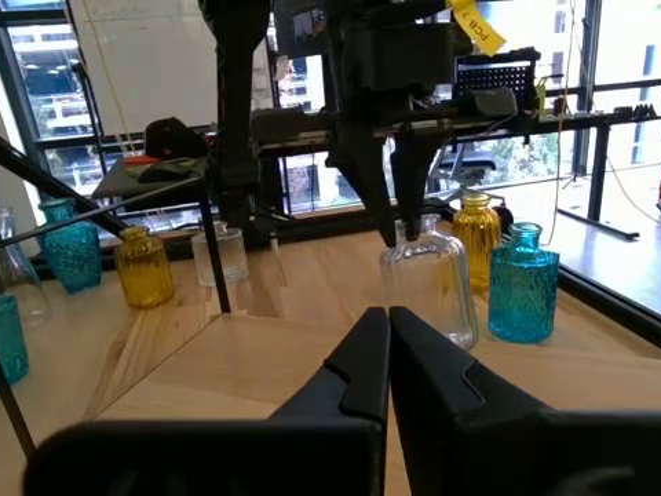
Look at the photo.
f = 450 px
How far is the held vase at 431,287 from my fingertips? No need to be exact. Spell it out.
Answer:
Twenty centimetres.
